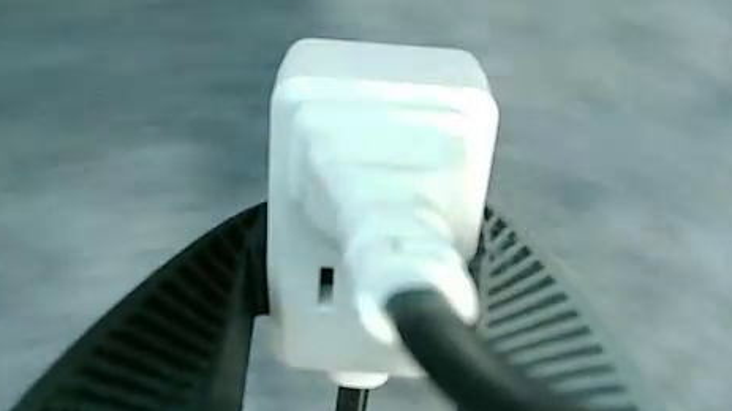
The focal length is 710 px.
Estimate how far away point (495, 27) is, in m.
0.164
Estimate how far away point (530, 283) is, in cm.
10.5
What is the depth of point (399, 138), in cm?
10.5
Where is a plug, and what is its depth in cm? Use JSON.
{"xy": [384, 130], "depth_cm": 10.5}
